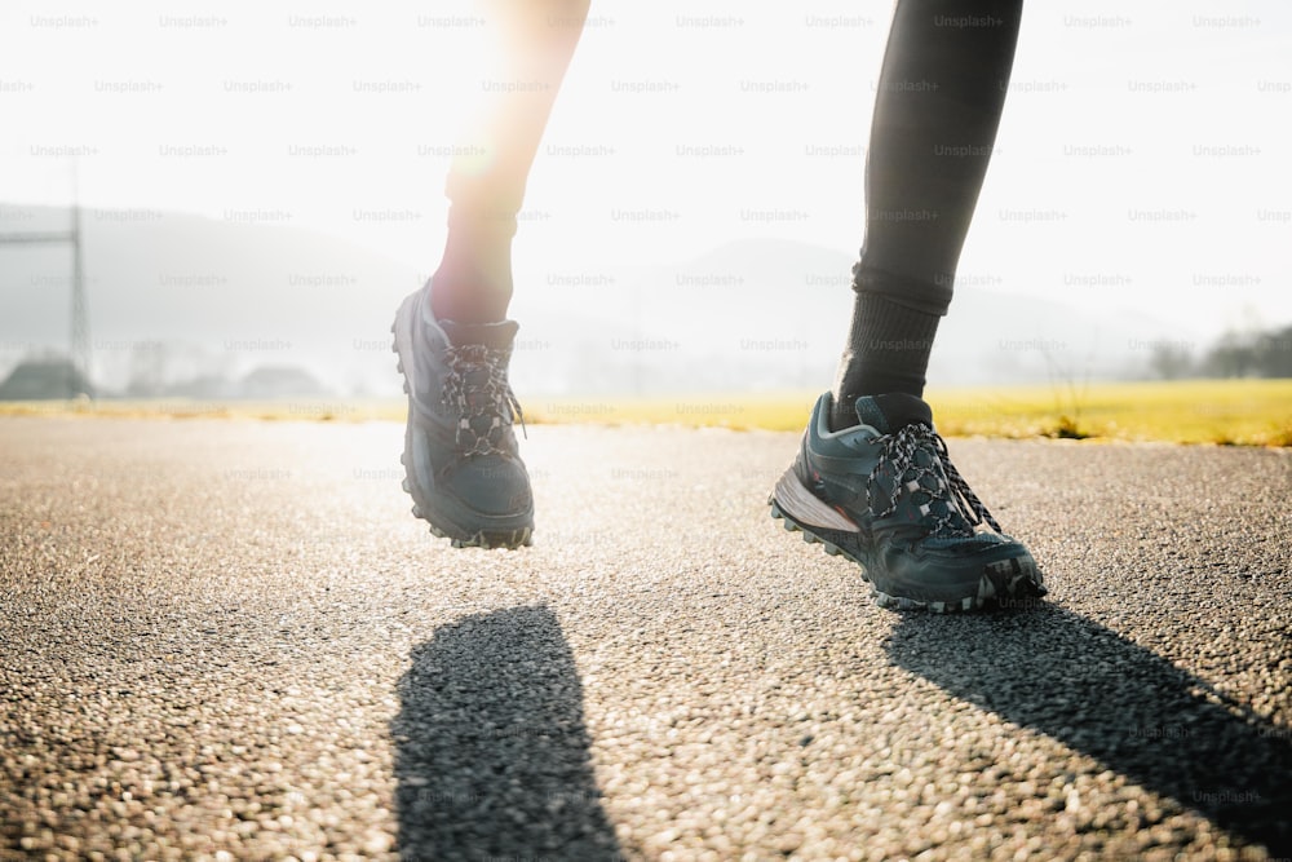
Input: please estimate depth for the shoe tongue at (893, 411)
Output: It's roughly 982 mm from the lens.
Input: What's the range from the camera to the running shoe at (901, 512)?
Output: I'd say 938 mm.
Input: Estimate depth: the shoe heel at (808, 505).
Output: It's 1027 mm away.
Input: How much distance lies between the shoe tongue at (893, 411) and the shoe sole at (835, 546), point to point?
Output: Estimated: 123 mm.
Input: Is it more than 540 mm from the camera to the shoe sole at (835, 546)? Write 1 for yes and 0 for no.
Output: 1
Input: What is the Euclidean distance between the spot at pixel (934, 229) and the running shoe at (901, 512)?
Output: Roughly 252 mm.
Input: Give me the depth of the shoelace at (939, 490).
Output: 941 mm from the camera.
